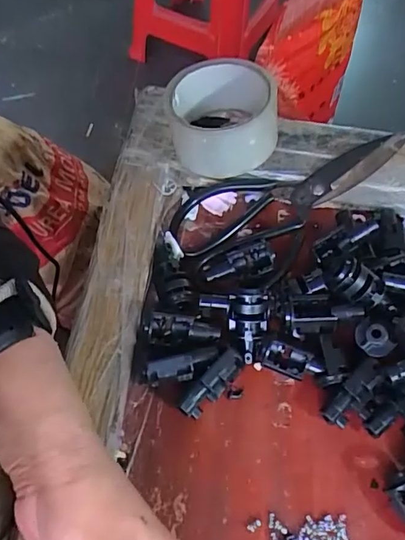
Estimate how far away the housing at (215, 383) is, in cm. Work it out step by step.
Edges: (239, 353), (184, 413)
True span ≈ 5.3 cm
Span in the image = √((239 − 184)² + (413 − 353)²) = 81 px
Focal length ≈ 480 px
Distance from the camera = focal length × true span / span in the image = 480 × 5.3 / 81 = 31.4 cm
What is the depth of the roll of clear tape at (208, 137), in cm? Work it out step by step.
Edges: (220, 58), (220, 179)
True span ≈ 9.8 cm
Span in the image = 179 − 58 = 121 px
Distance from the camera = focal length × true span / span in the image = 480 × 9.8 / 121 = 38.9 cm
